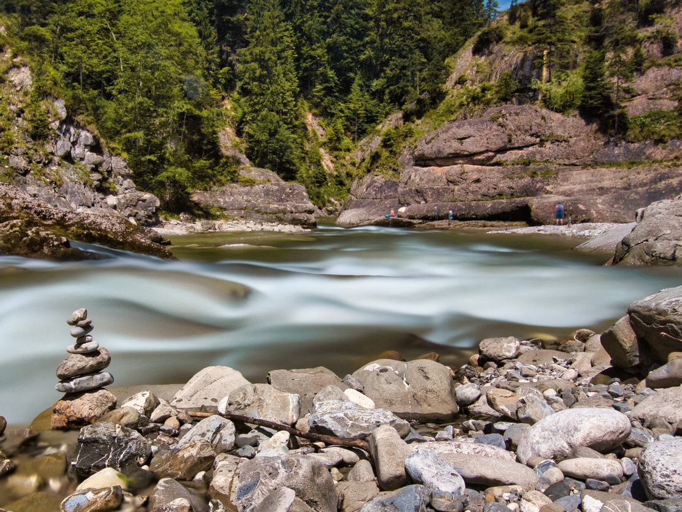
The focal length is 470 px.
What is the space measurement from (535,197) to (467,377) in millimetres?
26824

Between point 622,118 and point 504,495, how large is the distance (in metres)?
40.4

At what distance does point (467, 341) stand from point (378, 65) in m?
54.7

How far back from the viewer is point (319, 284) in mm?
8038

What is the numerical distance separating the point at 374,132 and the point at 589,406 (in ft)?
168

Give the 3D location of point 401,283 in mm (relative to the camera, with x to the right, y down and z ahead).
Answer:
(968, 469, 8488)

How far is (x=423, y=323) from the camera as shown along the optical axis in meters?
6.49

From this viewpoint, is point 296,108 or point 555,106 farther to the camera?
point 296,108

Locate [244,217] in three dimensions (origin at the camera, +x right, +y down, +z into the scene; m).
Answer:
(-5.82, -2.24, 27.25)

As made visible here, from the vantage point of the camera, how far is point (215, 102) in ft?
121

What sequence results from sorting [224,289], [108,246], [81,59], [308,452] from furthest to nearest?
1. [81,59]
2. [108,246]
3. [224,289]
4. [308,452]

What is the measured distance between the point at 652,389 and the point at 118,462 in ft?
12.9

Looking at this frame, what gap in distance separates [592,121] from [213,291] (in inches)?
1481

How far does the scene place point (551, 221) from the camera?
26843 millimetres

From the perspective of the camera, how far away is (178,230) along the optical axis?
22494mm

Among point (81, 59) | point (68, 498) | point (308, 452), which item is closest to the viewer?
point (68, 498)

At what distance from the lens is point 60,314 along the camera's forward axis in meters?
5.06

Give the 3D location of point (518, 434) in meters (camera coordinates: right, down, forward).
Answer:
(1.04, 1.09, 3.14)

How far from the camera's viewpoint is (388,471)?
2.55 metres

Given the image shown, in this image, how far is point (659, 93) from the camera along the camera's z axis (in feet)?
134

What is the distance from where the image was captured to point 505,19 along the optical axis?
5269cm

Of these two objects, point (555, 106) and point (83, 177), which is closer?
point (83, 177)

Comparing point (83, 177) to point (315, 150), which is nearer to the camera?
point (83, 177)
